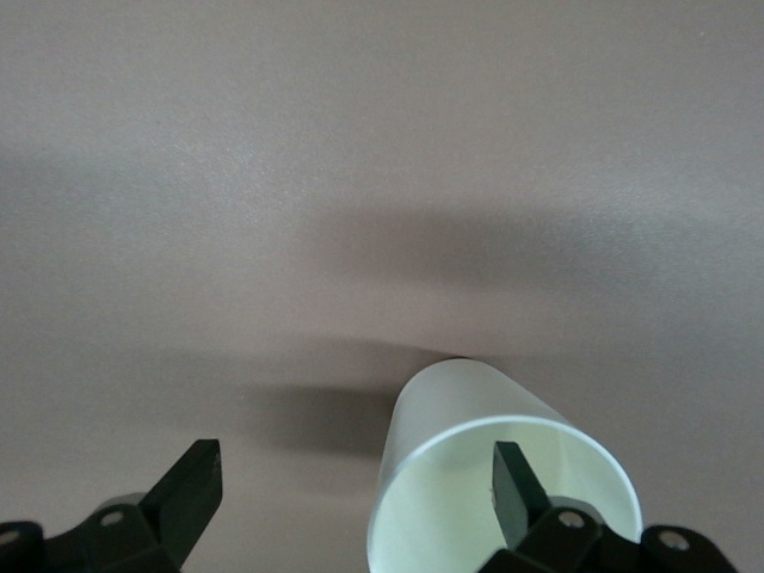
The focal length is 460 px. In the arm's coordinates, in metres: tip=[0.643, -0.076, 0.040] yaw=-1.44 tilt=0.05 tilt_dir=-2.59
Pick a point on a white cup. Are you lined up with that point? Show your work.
White cup: at (433, 522)
Where the gripper would land: (361, 413)
Error right in the picture: about 0.028 m
Error up in the picture: about -0.027 m
Picture right, in the arm's axes = (cos(yaw), sin(yaw)) = (cos(-1.44), sin(-1.44)) = (0.130, -0.991)
Picture up, in the arm's axes = (-sin(yaw), cos(yaw)) = (0.991, 0.130)
Move = error right * picture right + error up * picture up = 0.028 * (0.130, -0.991) + (-0.027) * (0.991, 0.130) = (-0.023, -0.031) m
New position = tip + move = (0.643, -0.076) + (-0.023, -0.031) = (0.620, -0.107) m
Length of the move = sqrt((-0.023)^2 + (-0.031)^2) = 0.039 m
Lined up (within 0.02 m)? 0.039 >= 0.02, so no
